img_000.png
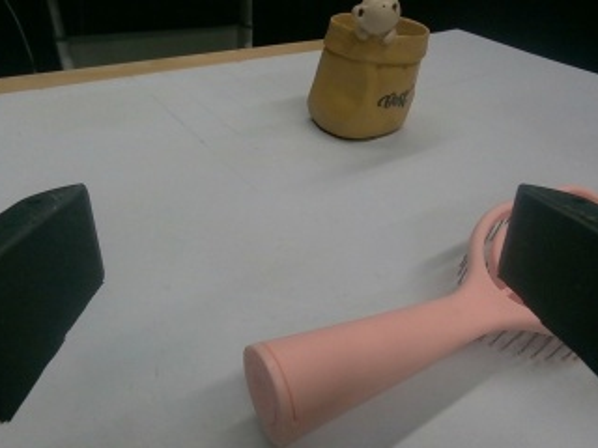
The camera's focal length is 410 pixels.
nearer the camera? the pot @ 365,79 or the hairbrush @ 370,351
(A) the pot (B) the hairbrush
(B) the hairbrush

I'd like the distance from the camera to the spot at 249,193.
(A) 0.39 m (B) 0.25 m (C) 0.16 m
(B) 0.25 m

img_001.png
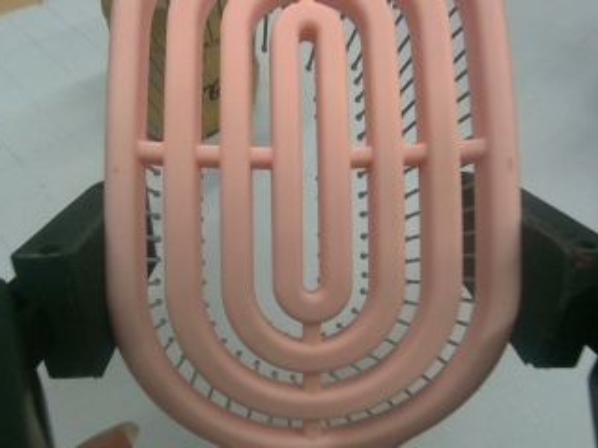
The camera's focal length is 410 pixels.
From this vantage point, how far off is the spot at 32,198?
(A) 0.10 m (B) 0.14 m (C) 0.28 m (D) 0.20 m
(D) 0.20 m

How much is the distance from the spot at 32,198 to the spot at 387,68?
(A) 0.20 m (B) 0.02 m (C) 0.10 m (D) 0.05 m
(A) 0.20 m

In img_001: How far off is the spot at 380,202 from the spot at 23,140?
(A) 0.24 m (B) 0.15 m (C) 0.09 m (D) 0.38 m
(A) 0.24 m

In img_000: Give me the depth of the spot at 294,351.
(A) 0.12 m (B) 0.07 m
(A) 0.12 m

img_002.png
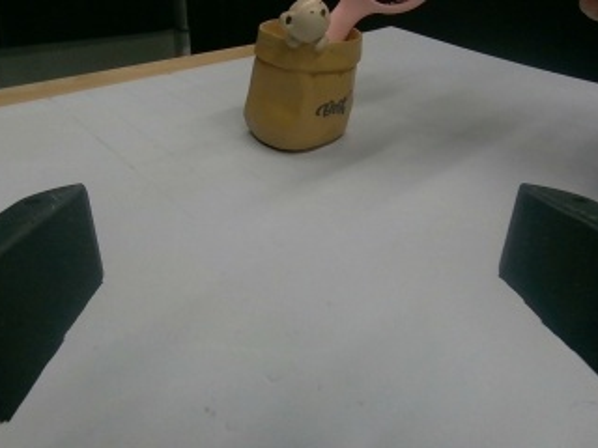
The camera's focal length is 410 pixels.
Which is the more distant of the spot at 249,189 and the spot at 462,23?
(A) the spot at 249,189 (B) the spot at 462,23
(B) the spot at 462,23

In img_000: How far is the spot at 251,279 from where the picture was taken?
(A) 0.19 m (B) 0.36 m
(A) 0.19 m

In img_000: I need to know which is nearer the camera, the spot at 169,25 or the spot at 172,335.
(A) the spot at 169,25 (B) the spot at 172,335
(B) the spot at 172,335

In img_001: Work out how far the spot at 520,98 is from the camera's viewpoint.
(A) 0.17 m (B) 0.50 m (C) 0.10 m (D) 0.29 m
(D) 0.29 m

